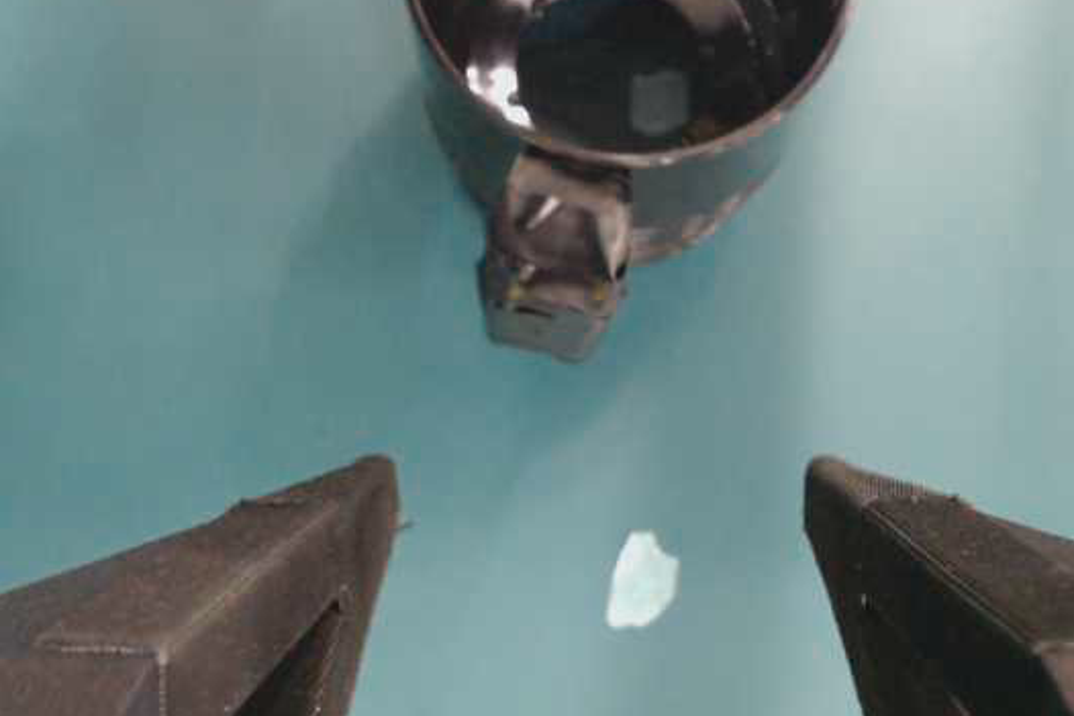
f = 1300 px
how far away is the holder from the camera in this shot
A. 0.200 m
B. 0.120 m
A
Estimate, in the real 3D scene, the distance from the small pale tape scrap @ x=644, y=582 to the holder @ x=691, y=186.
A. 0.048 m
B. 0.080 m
B
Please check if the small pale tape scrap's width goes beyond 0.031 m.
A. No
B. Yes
A
